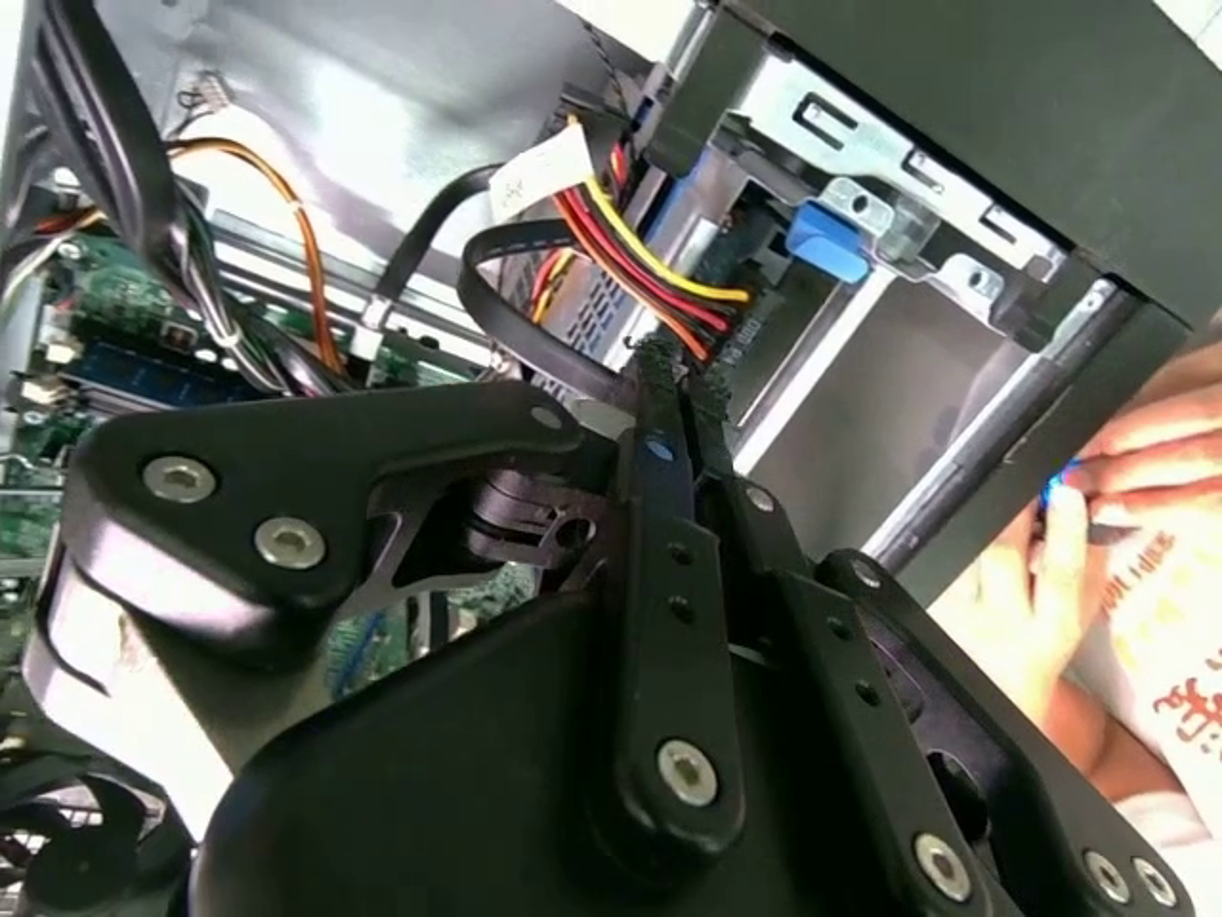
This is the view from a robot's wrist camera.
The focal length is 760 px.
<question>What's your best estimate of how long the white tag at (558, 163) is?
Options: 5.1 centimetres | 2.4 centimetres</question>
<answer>2.4 centimetres</answer>
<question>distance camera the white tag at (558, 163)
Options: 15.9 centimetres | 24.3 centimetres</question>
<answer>15.9 centimetres</answer>
